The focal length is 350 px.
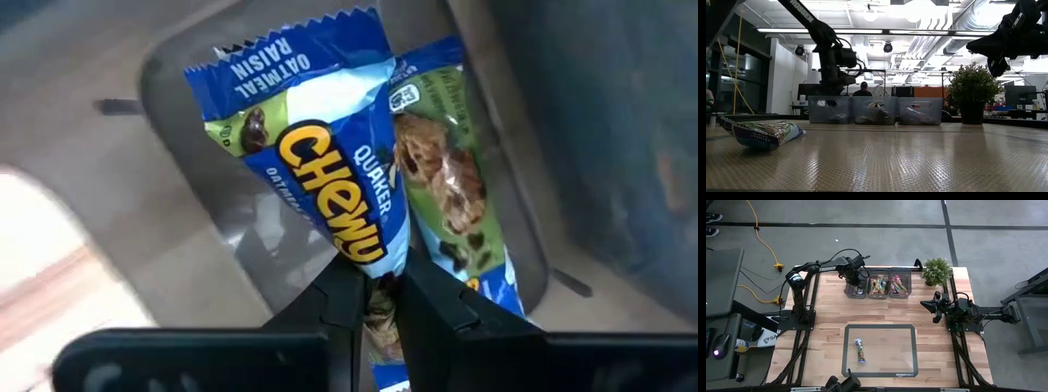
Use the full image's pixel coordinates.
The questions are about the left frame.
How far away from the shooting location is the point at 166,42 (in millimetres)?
127

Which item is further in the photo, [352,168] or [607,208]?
[607,208]

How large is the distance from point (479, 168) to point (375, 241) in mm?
66

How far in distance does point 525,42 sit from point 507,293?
0.314 feet

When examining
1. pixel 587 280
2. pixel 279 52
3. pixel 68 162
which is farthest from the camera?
pixel 587 280

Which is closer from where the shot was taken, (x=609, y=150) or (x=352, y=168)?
(x=352, y=168)

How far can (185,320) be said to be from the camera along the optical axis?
0.497ft

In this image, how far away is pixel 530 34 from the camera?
0.131m

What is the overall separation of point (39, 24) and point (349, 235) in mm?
136

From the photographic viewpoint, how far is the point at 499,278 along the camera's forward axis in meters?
0.132

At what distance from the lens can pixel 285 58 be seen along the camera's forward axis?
0.204ft

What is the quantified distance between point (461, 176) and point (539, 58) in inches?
2.29

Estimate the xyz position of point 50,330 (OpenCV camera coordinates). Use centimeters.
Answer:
(-12.9, 5.6, 14.9)

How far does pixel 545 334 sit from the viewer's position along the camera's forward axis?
1.61 inches

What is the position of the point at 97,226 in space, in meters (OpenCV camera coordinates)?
(-0.102, 0.011, 0.140)

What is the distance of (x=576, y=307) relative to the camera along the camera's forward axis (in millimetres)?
172

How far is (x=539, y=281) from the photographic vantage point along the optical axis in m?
0.167
